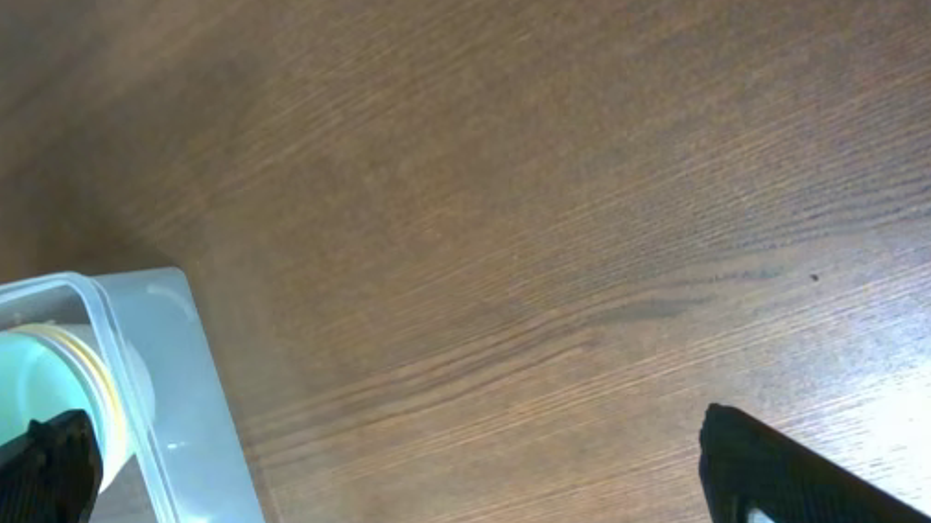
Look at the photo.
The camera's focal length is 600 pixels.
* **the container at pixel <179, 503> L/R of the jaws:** left
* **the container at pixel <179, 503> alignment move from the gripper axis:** left by 11.0 cm / down by 19.5 cm
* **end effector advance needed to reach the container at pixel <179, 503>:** 15.3 cm
